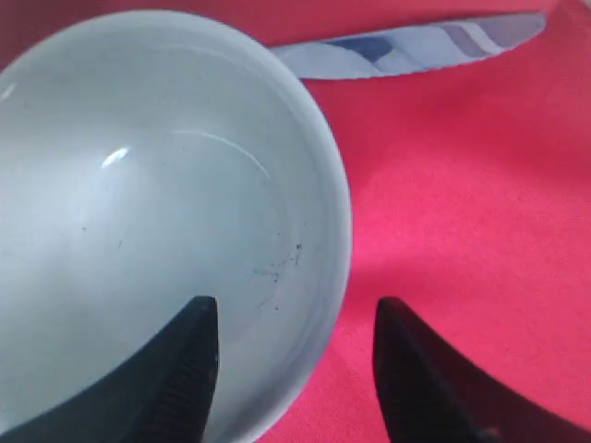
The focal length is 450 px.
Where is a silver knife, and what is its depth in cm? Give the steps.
Location: (406, 51)
Opposite edges: (407, 25), (413, 72)
Apparent size = sqrt((413 - 407)^2 + (72 - 25)^2) = 47 px
Physical size ≈ 1.7 cm
Depth = focal length * physical size / apparent size = 450 * 1.7 / 47 = 16.3 cm
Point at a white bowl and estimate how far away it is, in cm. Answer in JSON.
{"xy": [149, 212], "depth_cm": 17.2}
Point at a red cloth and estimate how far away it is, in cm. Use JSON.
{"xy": [462, 185], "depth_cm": 15.5}
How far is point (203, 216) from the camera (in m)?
0.168
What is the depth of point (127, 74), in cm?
14.6
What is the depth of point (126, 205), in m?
0.173
